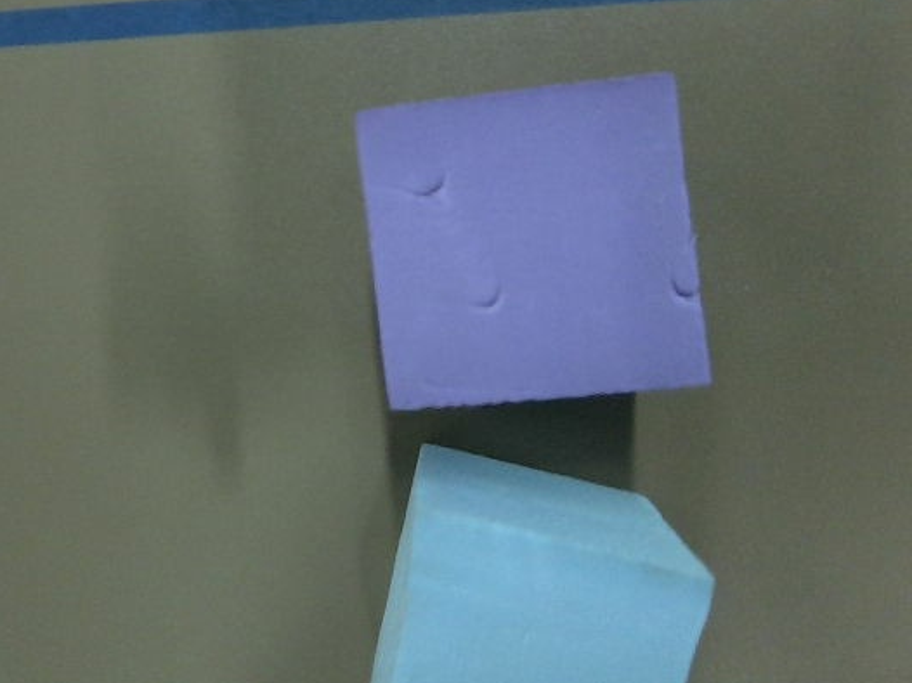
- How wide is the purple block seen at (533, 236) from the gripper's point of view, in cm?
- Something like 6.9 centimetres.
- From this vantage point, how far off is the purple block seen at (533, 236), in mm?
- Looks like 175 millimetres.
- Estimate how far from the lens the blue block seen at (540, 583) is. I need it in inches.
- 6.7 inches or so.
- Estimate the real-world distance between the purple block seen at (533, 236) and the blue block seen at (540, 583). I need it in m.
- Somewhere around 0.075 metres.
